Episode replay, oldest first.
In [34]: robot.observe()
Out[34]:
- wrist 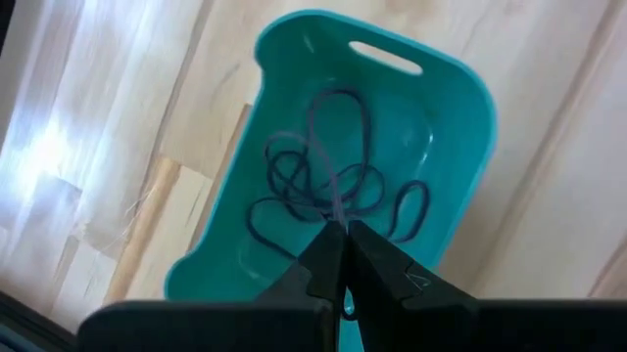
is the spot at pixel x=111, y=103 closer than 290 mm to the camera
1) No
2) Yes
2) Yes
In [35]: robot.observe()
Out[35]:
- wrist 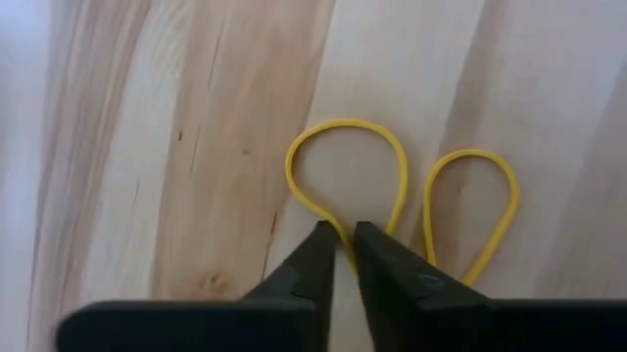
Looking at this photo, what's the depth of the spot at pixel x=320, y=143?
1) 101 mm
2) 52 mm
1) 101 mm
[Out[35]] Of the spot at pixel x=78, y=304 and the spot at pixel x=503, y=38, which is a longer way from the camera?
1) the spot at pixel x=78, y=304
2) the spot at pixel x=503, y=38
1) the spot at pixel x=78, y=304
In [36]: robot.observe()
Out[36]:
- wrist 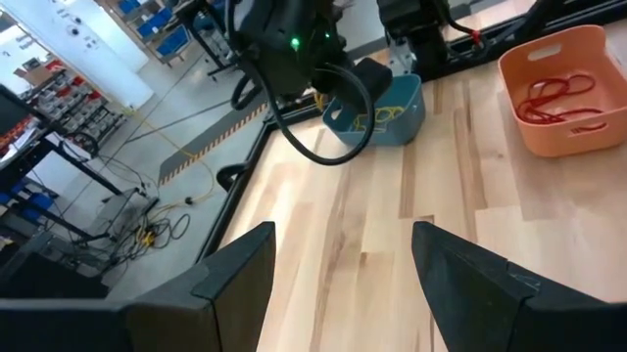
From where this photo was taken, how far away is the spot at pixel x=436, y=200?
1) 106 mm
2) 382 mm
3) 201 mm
2) 382 mm
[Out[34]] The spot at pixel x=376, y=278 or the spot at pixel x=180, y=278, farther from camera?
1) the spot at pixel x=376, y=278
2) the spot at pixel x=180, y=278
2) the spot at pixel x=180, y=278
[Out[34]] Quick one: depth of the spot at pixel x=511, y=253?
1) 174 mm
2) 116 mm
1) 174 mm
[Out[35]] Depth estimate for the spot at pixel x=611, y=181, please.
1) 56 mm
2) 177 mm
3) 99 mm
3) 99 mm
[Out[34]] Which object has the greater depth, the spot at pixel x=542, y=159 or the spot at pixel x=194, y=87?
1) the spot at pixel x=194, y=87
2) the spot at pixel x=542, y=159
1) the spot at pixel x=194, y=87
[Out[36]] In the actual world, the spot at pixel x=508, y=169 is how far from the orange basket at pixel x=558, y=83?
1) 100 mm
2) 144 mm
2) 144 mm
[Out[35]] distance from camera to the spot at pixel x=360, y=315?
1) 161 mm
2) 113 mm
2) 113 mm
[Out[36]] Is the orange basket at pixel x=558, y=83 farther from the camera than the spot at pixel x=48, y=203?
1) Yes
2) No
2) No
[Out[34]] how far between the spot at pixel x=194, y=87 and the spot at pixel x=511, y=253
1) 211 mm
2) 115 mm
1) 211 mm
